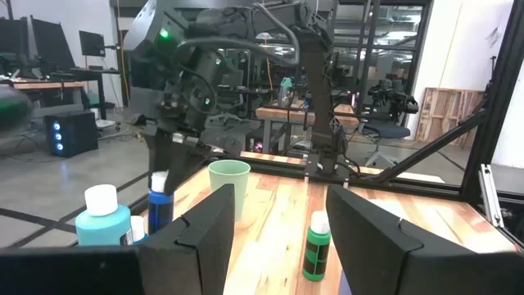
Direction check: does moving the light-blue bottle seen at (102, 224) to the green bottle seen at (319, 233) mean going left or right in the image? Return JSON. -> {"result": "right"}
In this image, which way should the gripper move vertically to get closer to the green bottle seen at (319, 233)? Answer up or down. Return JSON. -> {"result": "down"}
